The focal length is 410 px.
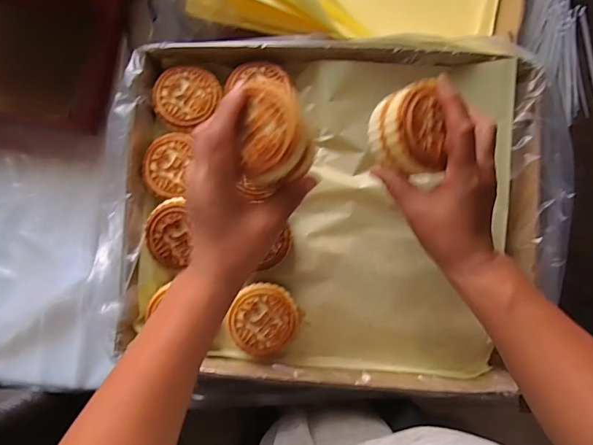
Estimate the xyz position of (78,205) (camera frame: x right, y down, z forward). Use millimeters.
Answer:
(-314, -25, 588)

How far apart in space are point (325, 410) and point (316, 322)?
12.8cm

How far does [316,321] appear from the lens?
467mm

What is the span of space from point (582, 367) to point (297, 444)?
0.272 meters

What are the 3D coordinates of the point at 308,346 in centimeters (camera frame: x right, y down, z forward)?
(1.4, 14.1, 46.3)

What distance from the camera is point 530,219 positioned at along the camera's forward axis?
1.412ft

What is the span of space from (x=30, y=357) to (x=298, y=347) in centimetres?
40.2

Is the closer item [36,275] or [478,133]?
[478,133]

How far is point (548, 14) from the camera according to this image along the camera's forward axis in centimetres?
59.5

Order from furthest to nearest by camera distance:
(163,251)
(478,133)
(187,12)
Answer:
(187,12)
(163,251)
(478,133)

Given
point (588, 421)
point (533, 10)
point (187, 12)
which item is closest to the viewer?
point (588, 421)

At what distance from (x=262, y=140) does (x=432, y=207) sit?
15.4cm

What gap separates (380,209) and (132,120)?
293mm

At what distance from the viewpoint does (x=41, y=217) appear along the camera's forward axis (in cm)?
58.9

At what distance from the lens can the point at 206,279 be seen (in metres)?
0.324

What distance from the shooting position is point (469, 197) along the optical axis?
0.330 meters

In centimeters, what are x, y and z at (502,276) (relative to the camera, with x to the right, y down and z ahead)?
(17.0, 4.5, 33.5)

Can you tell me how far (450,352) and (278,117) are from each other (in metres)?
0.322

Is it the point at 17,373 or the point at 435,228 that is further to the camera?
the point at 17,373

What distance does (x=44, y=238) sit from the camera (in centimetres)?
58.3

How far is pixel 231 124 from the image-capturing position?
1.013ft

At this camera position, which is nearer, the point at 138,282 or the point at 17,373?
the point at 138,282

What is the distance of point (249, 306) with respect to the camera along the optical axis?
0.446 m
